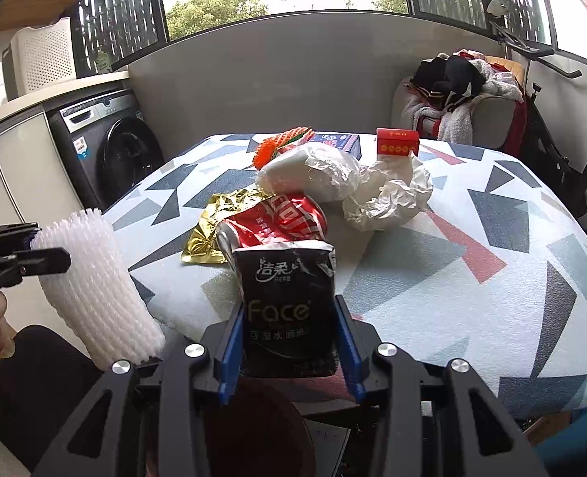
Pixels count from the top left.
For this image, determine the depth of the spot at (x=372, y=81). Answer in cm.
Maybe 107.6 cm.
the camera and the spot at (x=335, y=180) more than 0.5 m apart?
no
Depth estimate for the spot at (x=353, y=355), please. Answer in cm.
Looks like 7.6 cm.
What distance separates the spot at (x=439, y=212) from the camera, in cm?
That's 28.1 cm.
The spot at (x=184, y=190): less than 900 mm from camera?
yes
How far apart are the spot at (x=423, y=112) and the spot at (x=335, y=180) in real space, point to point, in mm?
Straight line: 1001 mm.
